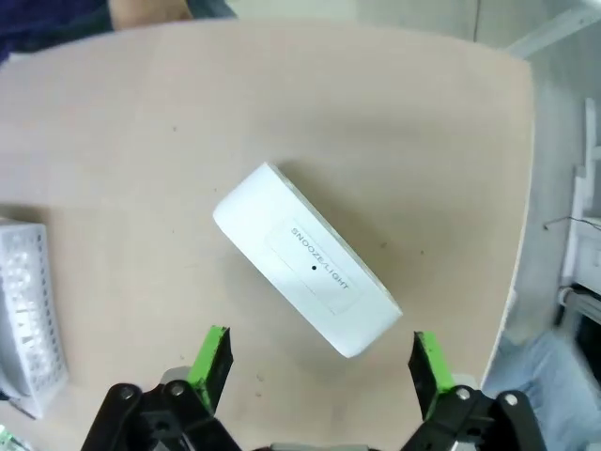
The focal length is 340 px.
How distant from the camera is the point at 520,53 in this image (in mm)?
411

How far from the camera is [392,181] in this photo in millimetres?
246

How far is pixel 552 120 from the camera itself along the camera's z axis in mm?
656

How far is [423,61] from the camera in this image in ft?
0.731

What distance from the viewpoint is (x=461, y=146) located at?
0.764ft

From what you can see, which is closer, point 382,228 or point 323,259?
point 323,259

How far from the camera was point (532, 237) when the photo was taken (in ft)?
2.356

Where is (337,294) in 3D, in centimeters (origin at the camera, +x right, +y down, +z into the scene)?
(2.4, 3.3, 19.4)

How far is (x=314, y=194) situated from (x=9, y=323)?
0.311 m

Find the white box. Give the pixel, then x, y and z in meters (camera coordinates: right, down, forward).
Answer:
(305, 272), at (0.006, 0.021, 0.194)

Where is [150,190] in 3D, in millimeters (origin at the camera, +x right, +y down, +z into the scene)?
(-122, -39, 271)

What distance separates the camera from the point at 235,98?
0.815 ft

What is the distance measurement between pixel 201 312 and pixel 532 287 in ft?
2.759

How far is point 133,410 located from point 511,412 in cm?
10.7

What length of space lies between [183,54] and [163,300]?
0.213 meters

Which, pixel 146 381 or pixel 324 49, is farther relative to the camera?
pixel 146 381

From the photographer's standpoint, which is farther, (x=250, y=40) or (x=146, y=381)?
(x=146, y=381)

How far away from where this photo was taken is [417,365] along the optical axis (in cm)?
11.9
